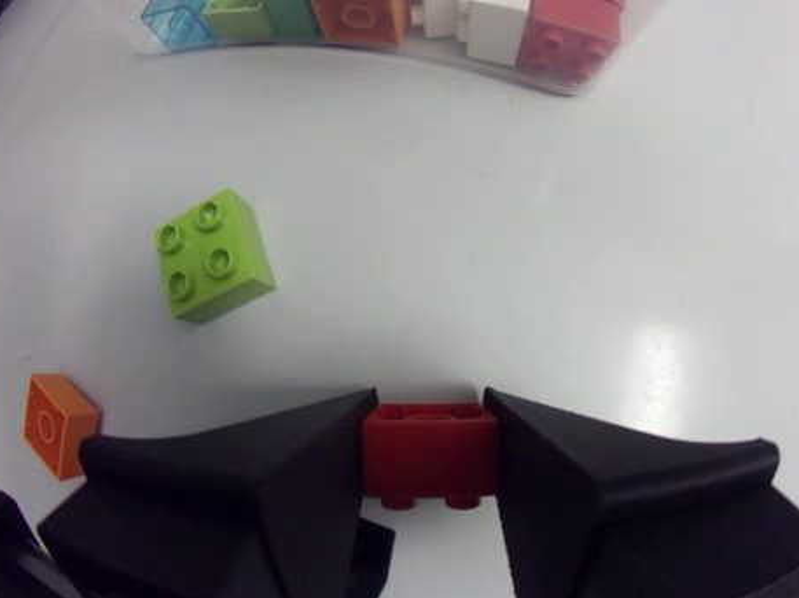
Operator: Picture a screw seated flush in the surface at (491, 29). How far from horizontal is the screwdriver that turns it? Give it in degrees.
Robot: 3
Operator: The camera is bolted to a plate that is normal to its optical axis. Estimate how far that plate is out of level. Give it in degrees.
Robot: 10
